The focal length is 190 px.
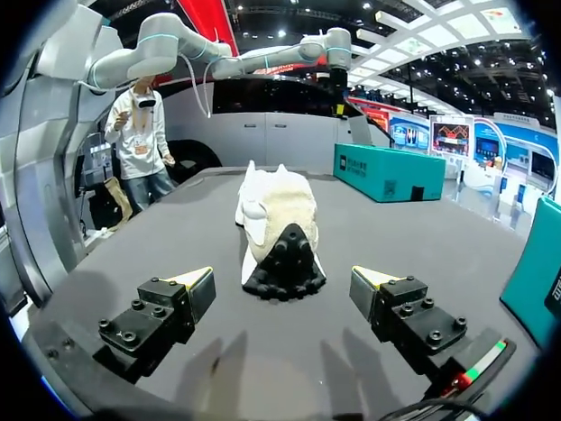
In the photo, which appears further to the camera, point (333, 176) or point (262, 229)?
point (333, 176)

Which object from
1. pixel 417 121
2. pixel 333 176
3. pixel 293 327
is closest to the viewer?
pixel 293 327

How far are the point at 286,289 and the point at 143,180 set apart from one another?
4.500 feet

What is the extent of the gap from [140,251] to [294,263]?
25.0 cm

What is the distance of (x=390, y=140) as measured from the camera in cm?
269.3

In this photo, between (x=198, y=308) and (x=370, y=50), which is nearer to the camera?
(x=198, y=308)

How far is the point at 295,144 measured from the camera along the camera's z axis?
2.545 metres

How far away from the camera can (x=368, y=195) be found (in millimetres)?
518

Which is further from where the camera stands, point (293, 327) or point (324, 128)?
point (324, 128)

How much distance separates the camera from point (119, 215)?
1.336 metres

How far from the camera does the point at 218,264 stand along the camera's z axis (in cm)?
23.7

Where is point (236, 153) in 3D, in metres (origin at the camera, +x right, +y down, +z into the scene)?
(-0.599, -0.772, 2.489)

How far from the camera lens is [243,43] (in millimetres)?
3949

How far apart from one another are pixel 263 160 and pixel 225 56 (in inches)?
78.91

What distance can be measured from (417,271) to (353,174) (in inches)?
18.21

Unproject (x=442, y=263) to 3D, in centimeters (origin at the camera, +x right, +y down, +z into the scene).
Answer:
(24.5, 8.5, 20.5)

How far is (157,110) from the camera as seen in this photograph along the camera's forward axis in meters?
1.050

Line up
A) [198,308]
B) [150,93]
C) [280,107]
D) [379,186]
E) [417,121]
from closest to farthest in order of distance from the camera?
[198,308], [379,186], [150,93], [280,107], [417,121]

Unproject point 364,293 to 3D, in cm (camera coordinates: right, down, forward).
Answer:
(4.4, 4.4, 8.7)

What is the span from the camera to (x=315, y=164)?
2.693 meters

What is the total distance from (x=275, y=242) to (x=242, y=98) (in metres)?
2.725

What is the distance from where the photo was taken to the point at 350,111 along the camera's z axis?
2.489 meters

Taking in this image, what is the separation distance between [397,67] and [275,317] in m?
7.932
